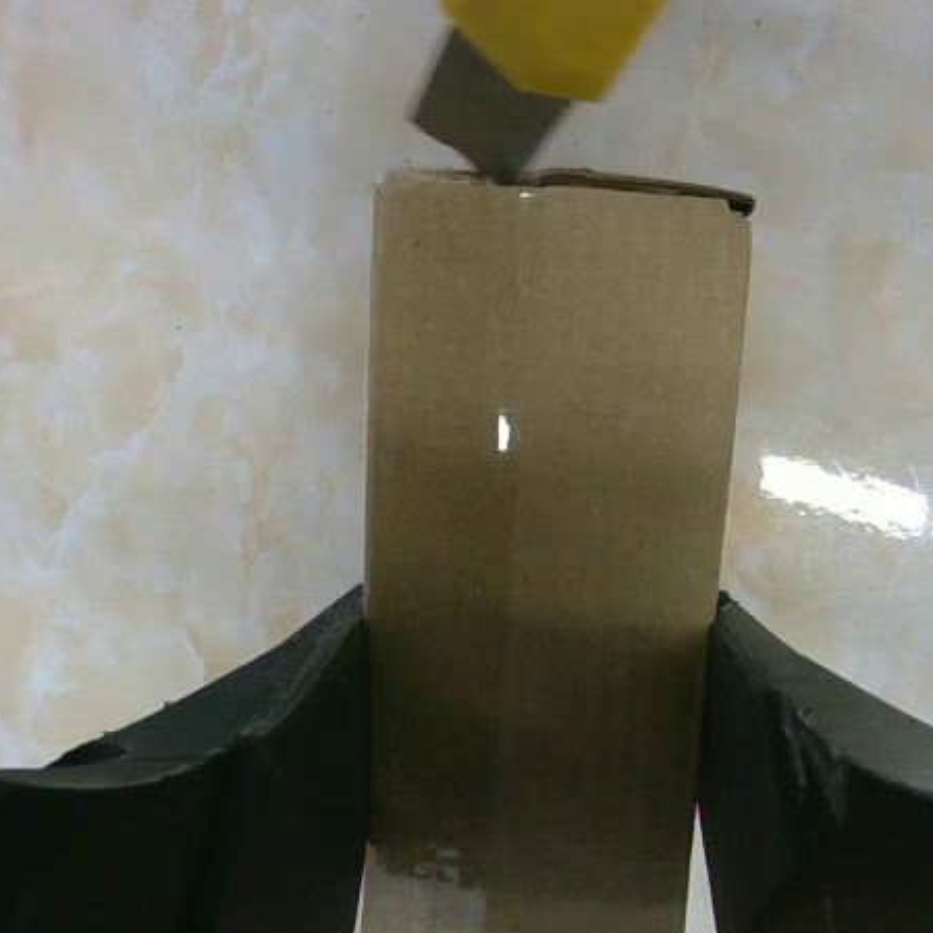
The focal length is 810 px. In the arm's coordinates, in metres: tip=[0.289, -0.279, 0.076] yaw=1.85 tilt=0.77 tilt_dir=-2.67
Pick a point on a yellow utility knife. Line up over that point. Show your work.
Yellow utility knife: pixel (516, 61)
Spot straight below the gripper: (535, 604)
Gap right in the picture: about 0.009 m (measured in the arm's xy plane; from this camera angle, the point appears left of the landing spot)
Gap up in the picture: about 0.073 m
Picture right, in the arm's axes = (cos(yaw), sin(yaw)) = (cos(1.85), sin(1.85)) = (-0.276, 0.961)
Picture up, in the arm's axes = (-sin(yaw), cos(yaw)) = (-0.961, -0.276)
Move = gap right * picture right + gap up * picture up = 0.009 * (-0.276, 0.961) + 0.073 * (-0.961, -0.276) = (-0.073, -0.011) m
Goal = tip + move = (0.289, -0.279) + (-0.073, -0.011) = (0.216, -0.290) m
Distance to move = sqrt((-0.073)^2 + (-0.011)^2) = 0.074 m
Lined up to begin with (within 0.02 m)? 0.074 >= 0.02, so no
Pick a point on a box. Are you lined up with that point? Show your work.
Box: pixel (557, 312)
Spot straight below the gripper: (535, 604)
Gap right in the picture: about 0.010 m
Gap up in the picture: about 0.049 m
Picture right, in the arm's axes = (cos(yaw), sin(yaw)) = (cos(1.85), sin(1.85)) = (-0.276, 0.961)
Picture up, in the arm's axes = (-sin(yaw), cos(yaw)) = (-0.961, -0.276)
Move = gap right * picture right + gap up * picture up = 0.010 * (-0.276, 0.961) + 0.049 * (-0.961, -0.276) = (-0.050, -0.004) m
Goal = tip + move = (0.289, -0.279) + (-0.050, -0.004) = (0.239, -0.283) m
Distance to move = sqrt((-0.050)^2 + (-0.004)^2) = 0.050 m
Lined up (within 0.02 m)? 0.050 >= 0.02, so no
